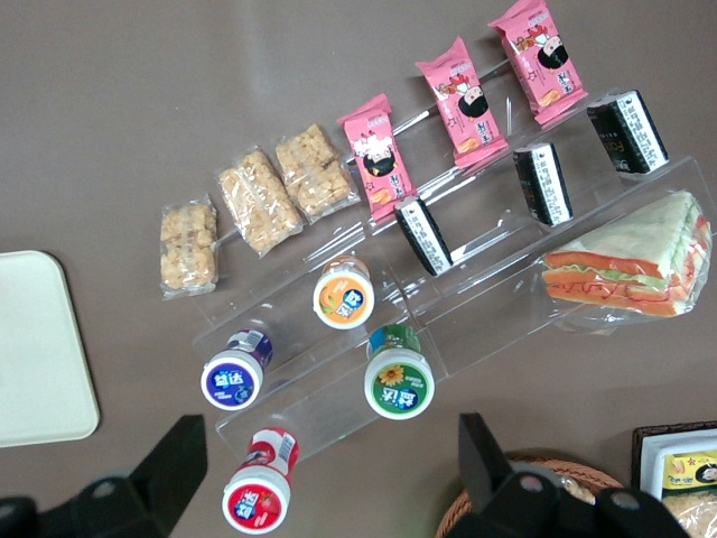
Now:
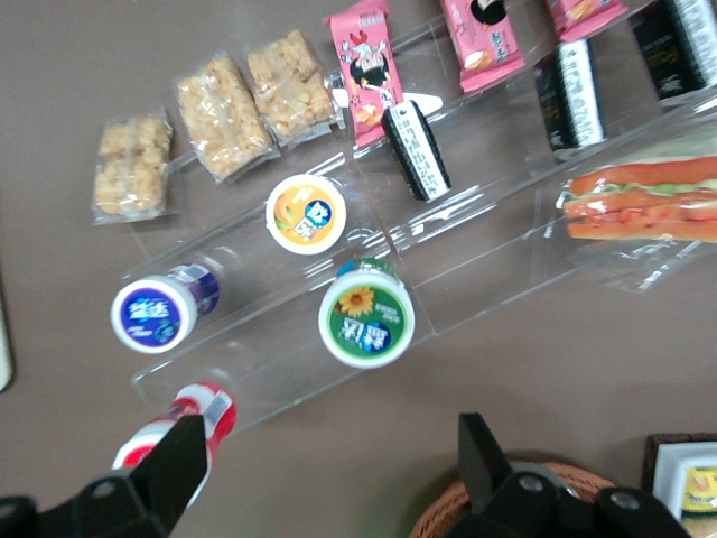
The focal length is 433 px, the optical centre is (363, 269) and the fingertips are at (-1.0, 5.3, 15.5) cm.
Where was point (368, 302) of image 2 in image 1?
[399, 375]
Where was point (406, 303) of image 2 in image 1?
[427, 373]
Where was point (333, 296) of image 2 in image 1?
[374, 372]
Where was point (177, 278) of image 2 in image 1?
[243, 349]
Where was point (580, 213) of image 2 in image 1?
[555, 281]
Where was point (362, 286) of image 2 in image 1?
[394, 365]
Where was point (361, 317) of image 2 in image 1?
[395, 386]
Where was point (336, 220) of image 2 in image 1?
[367, 302]
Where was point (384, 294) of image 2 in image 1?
[411, 369]
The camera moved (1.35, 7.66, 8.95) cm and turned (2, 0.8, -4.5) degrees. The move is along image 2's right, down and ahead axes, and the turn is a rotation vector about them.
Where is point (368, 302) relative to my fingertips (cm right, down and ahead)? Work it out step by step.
In image 1: (399, 375)
Lens distortion: small
Corrected for the turn = (399, 375) rotated by (-2, -0.8, 4.5) degrees = (384, 393)
Parallax in y = 393 - 302 = 91 px
Pixels from centre = 393 - 269 = 124 px
Depth = (focal length · move down - pixels from centre · move ahead) / parallax = (433 · 7.66 - 124 · 8.95) / 91 = (3316.78 - 1109.8) / 91 = 2206.98 / 91 = 24.3 cm
Right of the camera = (x - centre x) · depth / focal length = (368 - 363) · 24.3 / 433 = 0.3 cm
Down from the camera = (y - centre y) · depth / focal length = (302 - 269) · 24.3 / 433 = 1.9 cm
From the fingertips = (right, down, depth) - fingertips = (0.3, 1.9, 24.3) - (-1.0, 5.3, 15.5) = (1.3, -3.4, 8.8) cm
Between the fingers? no
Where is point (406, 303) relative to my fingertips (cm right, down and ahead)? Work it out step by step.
In image 1: (427, 373)
Lens distortion: small
Corrected for the turn = (427, 373) rotated by (-2, -0.8, 4.5) degrees = (412, 393)
Parallax in y = 393 - 303 = 90 px
Pixels from centre = 393 - 269 = 124 px
Depth = (focal length · move down - pixels from centre · move ahead) / parallax = (433 · 7.66 - 124 · 8.95) / 90 = (3316.78 - 1109.8) / 90 = 2206.98 / 90 = 24.5 cm
Right of the camera = (x - centre x) · depth / focal length = (406 - 363) · 24.5 / 433 = 2.4 cm
Down from the camera = (y - centre y) · depth / focal length = (303 - 269) · 24.5 / 433 = 1.9 cm
From the fingertips = (right, down, depth) - fingertips = (2.4, 1.9, 24.5) - (-1.0, 5.3, 15.5) = (3.4, -3.4, 9.0) cm
Between the fingers? no
